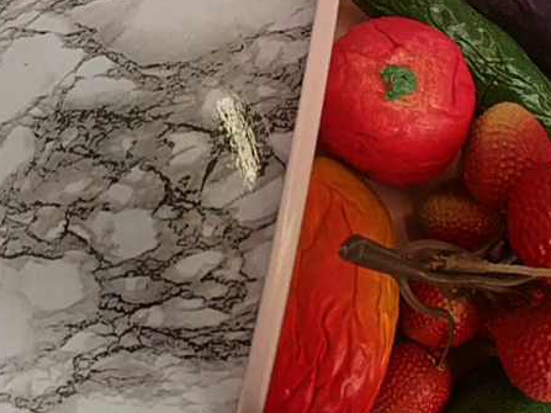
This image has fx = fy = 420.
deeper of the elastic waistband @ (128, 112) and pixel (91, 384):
not in frame
the brown stem @ (439, 264) vs pixel (32, 137) closest:
the brown stem @ (439, 264)
pixel (456, 275) z distance from camera:
0.130m
pixel of the red tomato:
(396, 100)
camera depth of pixel (249, 164):
0.182m
